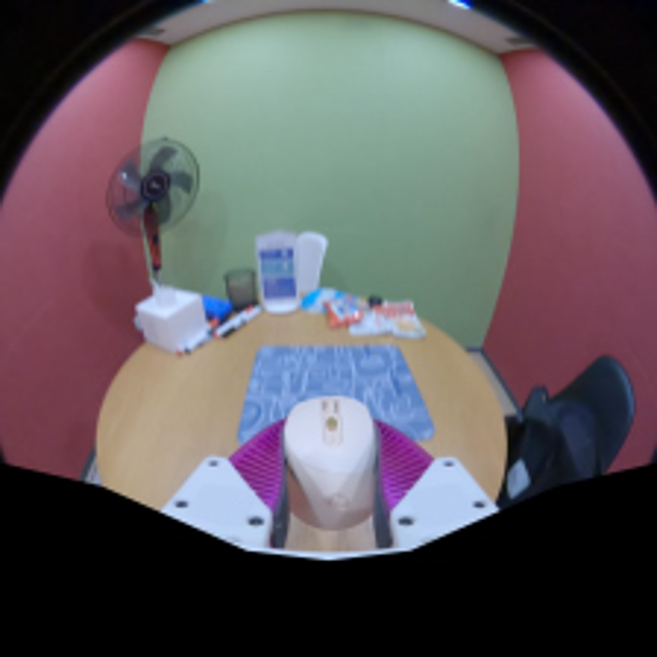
<question>What distance separates the spot at pixel (450, 438) from the camera?</question>
<answer>~342 mm</answer>
<question>distance camera the spot at pixel (262, 467)</question>
<answer>~97 mm</answer>
<question>How far is the spot at pixel (470, 332) from where the picture was taken?</question>
<answer>~1686 mm</answer>
<question>The spot at pixel (332, 189) from the spot at pixel (450, 438), distance?</question>
<answer>~1251 mm</answer>
<question>Checking: how far is the spot at pixel (359, 156) from my camera right now?</question>
<answer>~1106 mm</answer>
<question>Depth to the spot at pixel (332, 189), please.</question>
<answer>~1200 mm</answer>
<question>closer to camera: the spot at pixel (368, 318) or the spot at pixel (318, 112)?</question>
<answer>the spot at pixel (368, 318)</answer>
<question>what is distance between the spot at pixel (318, 112) and the spot at pixel (359, 156)</question>
<answer>~339 mm</answer>
